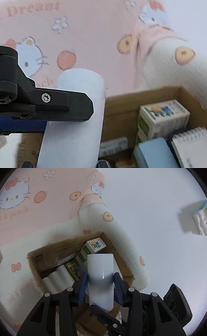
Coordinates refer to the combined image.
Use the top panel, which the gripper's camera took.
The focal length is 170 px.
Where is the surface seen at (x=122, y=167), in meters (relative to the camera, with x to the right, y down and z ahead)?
(0.046, 0.169, 0.318)

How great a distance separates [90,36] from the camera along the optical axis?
0.543m

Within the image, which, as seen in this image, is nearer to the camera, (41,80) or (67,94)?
(67,94)

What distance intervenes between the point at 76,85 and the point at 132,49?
1.432 ft

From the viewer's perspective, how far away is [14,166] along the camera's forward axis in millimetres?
338

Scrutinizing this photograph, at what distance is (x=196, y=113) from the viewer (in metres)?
0.262

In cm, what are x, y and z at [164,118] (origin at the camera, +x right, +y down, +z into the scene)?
(9.9, 4.9, 25.2)

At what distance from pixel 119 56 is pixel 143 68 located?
0.104 meters

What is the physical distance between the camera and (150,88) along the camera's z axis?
1.604 feet

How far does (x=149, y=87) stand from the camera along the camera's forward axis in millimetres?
494

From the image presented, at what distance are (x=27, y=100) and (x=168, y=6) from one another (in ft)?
1.883

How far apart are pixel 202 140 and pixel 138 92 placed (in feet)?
0.444

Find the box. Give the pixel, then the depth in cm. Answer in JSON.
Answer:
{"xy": [144, 93], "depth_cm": 28.3}

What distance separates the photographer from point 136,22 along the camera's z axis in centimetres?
52.0

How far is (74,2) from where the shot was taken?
500 millimetres

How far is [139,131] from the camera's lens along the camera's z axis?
29.2cm

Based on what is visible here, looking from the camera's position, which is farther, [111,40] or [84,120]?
[111,40]

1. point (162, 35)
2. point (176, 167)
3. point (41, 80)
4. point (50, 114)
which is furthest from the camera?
point (41, 80)
